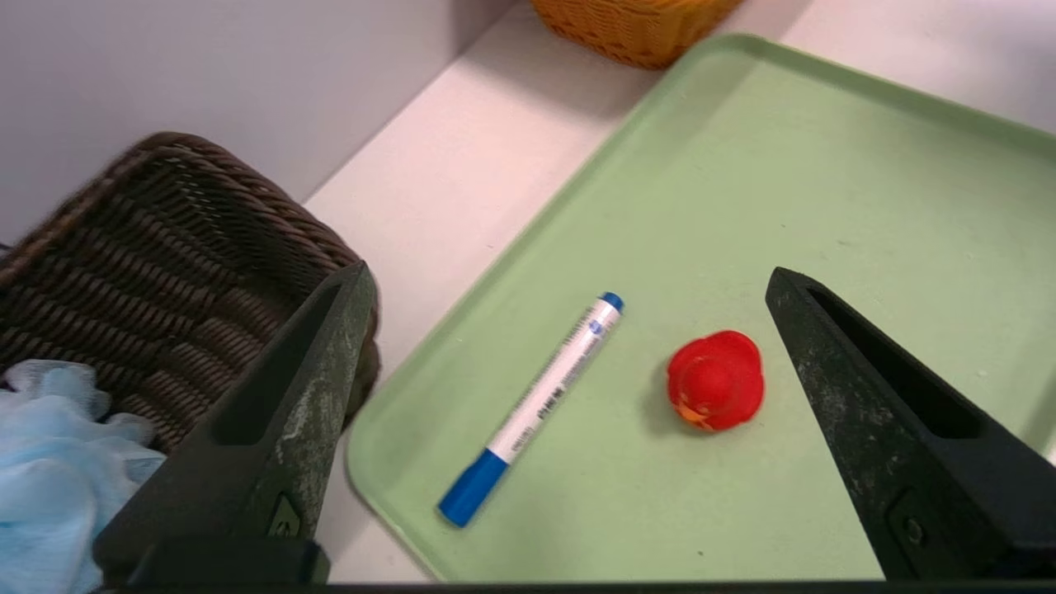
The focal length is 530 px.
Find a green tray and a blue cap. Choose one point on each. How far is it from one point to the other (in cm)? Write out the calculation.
Green tray: pixel (782, 162), depth ≈ 32.2 cm
Blue cap: pixel (471, 489), depth ≈ 26.0 cm
Gap in the image plane ≈ 25.4 cm
Depth gap = 32.2 − 26.0 = 6.2 cm
Straight-line distance = √(gap in the image plane² + depth gap²) = √(25.4² + 6.2²) = 26.1 cm
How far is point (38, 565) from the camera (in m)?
0.208
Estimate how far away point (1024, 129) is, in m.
0.290
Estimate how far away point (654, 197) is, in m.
0.329
